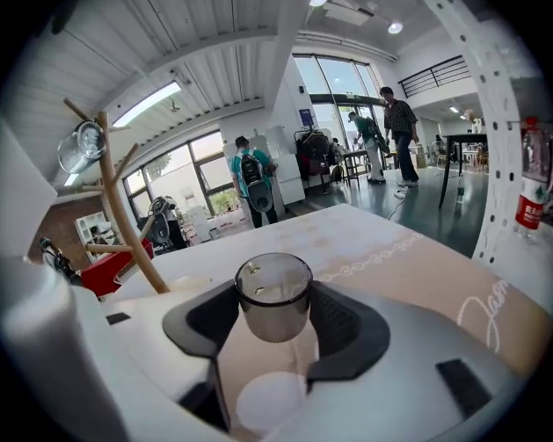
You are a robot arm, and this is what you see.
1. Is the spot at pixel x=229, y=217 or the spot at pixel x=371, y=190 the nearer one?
The spot at pixel x=371, y=190.
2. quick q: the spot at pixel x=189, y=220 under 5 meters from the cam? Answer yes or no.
Yes.
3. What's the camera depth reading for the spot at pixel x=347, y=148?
3.63 meters.
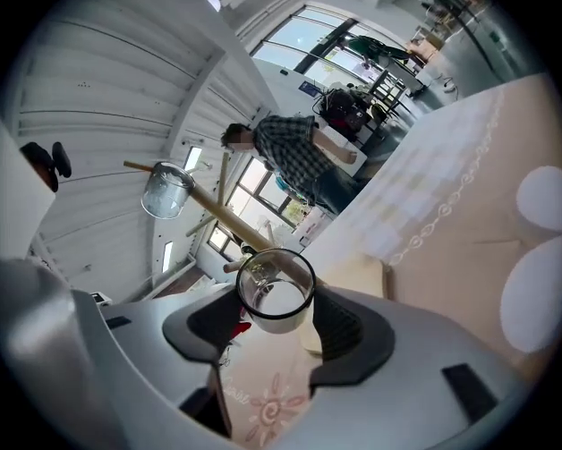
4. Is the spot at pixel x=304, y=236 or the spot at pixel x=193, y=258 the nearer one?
The spot at pixel x=304, y=236.
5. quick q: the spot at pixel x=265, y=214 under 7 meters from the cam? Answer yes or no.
Yes.
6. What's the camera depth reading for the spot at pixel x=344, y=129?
2.34 meters.
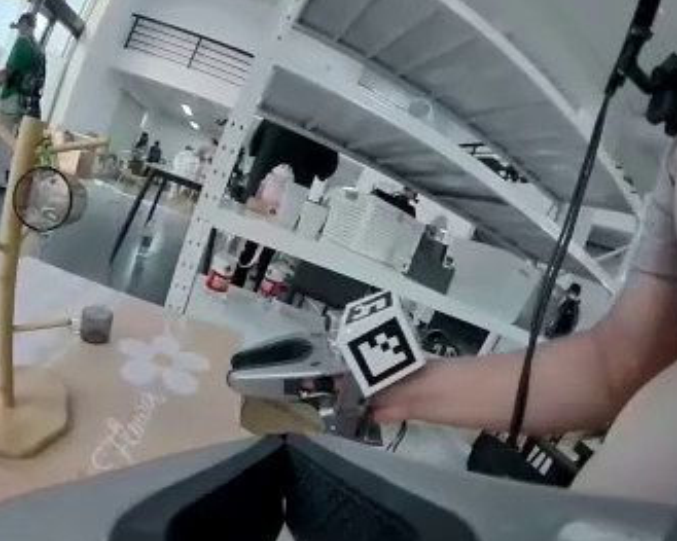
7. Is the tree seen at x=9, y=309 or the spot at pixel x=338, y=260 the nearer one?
The tree seen at x=9, y=309.
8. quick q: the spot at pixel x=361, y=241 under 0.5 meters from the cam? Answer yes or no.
No.
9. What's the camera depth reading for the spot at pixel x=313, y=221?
0.91 meters.
